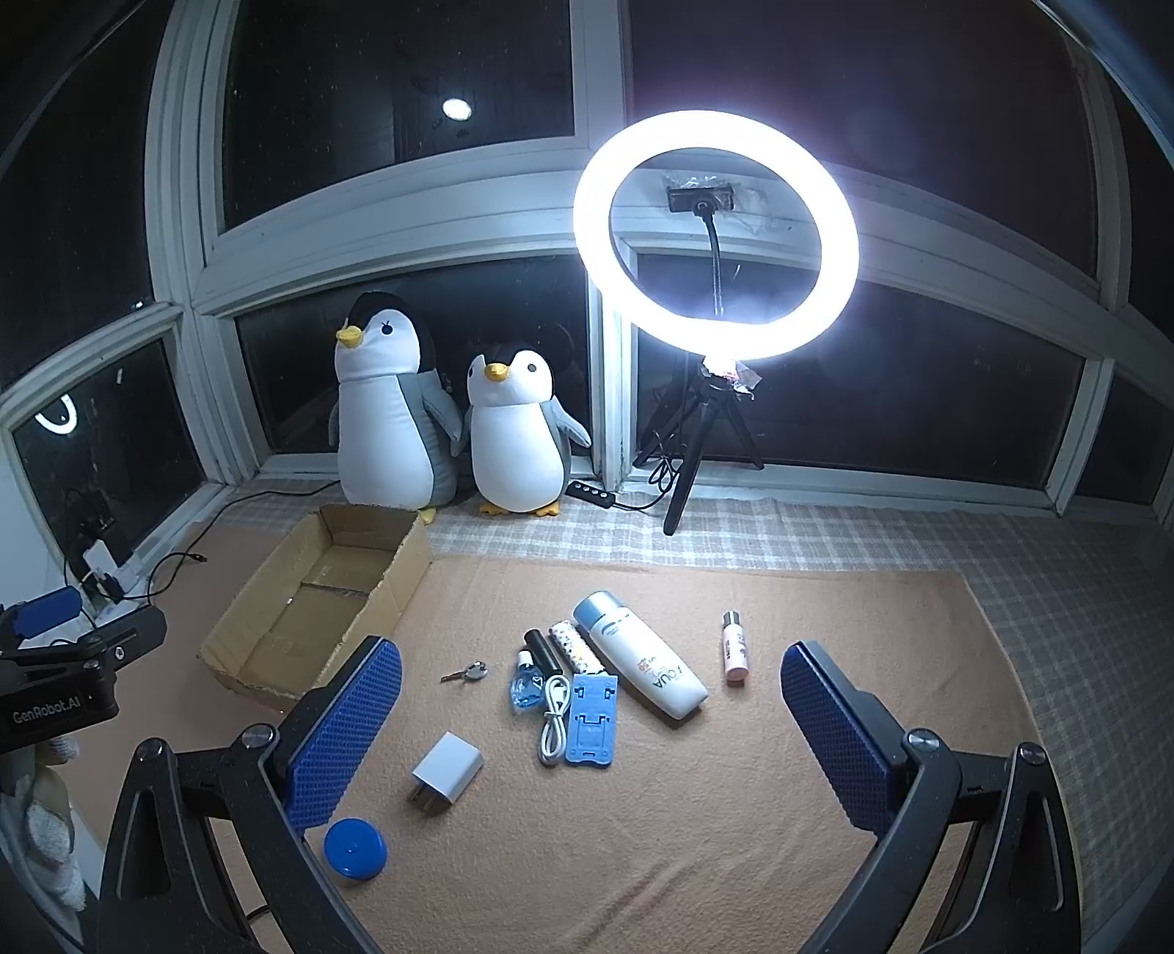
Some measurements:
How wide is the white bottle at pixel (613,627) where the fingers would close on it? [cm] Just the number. 4.5
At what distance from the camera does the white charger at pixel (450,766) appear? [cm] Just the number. 28.7
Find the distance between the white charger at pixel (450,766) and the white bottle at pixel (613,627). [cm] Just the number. 18.6
